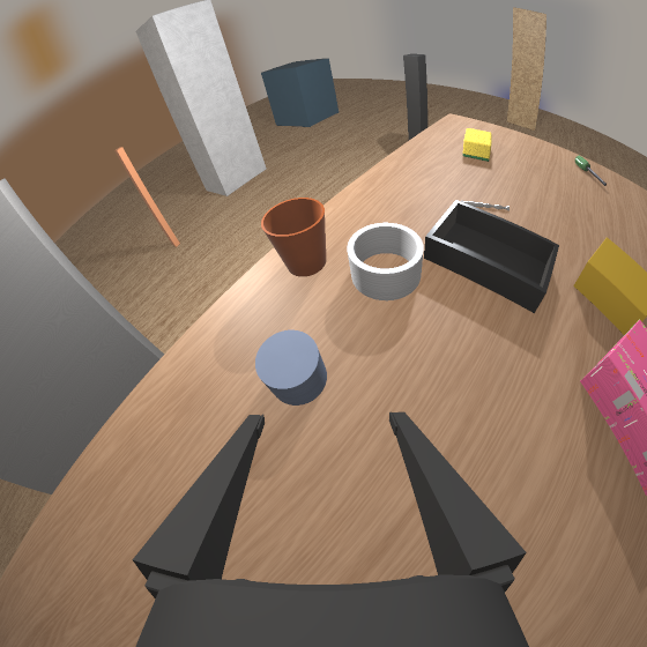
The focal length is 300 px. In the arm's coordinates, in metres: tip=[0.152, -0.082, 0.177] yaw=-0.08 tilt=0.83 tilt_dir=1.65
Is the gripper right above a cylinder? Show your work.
Cylinder: pixel (291, 367)
Going straight down, the gripper lands at: (351, 457)
Gap right in the picture ≈ -0.047 m
Gap up in the picture ≈ 0.077 m
Picture right, in the arm's axes = (cos(yaw), sin(yaw)) = (cos(-0.08), sin(-0.08)) = (0.997, -0.080)
Picture up, in the arm's axes = (-sin(yaw), cos(yaw)) = (0.080, 0.997)
Move = gap right * picture right + gap up * picture up = -0.047 * (0.997, -0.080) + 0.077 * (0.080, 0.997) = (-0.041, 0.081) m
Target = tip + move = (0.152, -0.082) + (-0.041, 0.081) = (0.111, -0.001) m
Distance to move = sqrt((-0.041)^2 + 0.081^2) = 0.091 m
Lined up (within 0.02 m)? 0.091 >= 0.02, so no
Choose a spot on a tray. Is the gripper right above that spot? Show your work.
Tray: pixel (496, 247)
Going straight down, the gripper lands at: (351, 457)
Gap right in the picture ≈ 0.228 m
Gap up in the picture ≈ 0.252 m
Picture right, in the arm's axes = (cos(yaw), sin(yaw)) = (cos(-0.08), sin(-0.08)) = (0.997, -0.080)
Picture up, in the arm's axes = (-sin(yaw), cos(yaw)) = (0.080, 0.997)
Move = gap right * picture right + gap up * picture up = 0.228 * (0.997, -0.080) + 0.252 * (0.080, 0.997) = (0.247, 0.233) m
Target = tip + move = (0.152, -0.082) + (0.247, 0.233) = (0.399, 0.151) m
Distance to move = sqrt(0.247^2 + 0.233^2) = 0.340 m
Lined up (within 0.02 m)? 0.340 >= 0.02, so no
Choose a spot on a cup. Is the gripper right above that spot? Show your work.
Cup: pixel (303, 244)
Going straight down, the gripper lands at: (351, 457)
Gap right in the picture ≈ -0.036 m
Gap up in the picture ≈ 0.229 m
Picture right, in the arm's axes = (cos(yaw), sin(yaw)) = (cos(-0.08), sin(-0.08)) = (0.997, -0.080)
Picture up, in the arm's axes = (-sin(yaw), cos(yaw)) = (0.080, 0.997)
Move = gap right * picture right + gap up * picture up = -0.036 * (0.997, -0.080) + 0.229 * (0.080, 0.997) = (-0.018, 0.231) m
Target = tip + move = (0.152, -0.082) + (-0.018, 0.231) = (0.134, 0.149) m
Distance to move = sqrt((-0.018)^2 + 0.231^2) = 0.232 m
Lined up (within 0.02 m)? 0.232 >= 0.02, so no
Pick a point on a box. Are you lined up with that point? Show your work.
Box: pixel (615, 285)
Going straight down, the gripper lands at: (351, 457)
Gap right in the picture ≈ 0.354 m
Gap up in the picture ≈ 0.131 m
Picture right, in the arm's axes = (cos(yaw), sin(yaw)) = (cos(-0.08), sin(-0.08)) = (0.997, -0.080)
Picture up, in the arm's axes = (-sin(yaw), cos(yaw)) = (0.080, 0.997)
Move = gap right * picture right + gap up * picture up = 0.354 * (0.997, -0.080) + 0.131 * (0.080, 0.997) = (0.363, 0.102) m
Target = tip + move = (0.152, -0.082) + (0.363, 0.102) = (0.515, 0.020) m
Distance to move = sqrt(0.363^2 + 0.102^2) = 0.377 m
Lined up (within 0.02 m)? 0.377 >= 0.02, so no
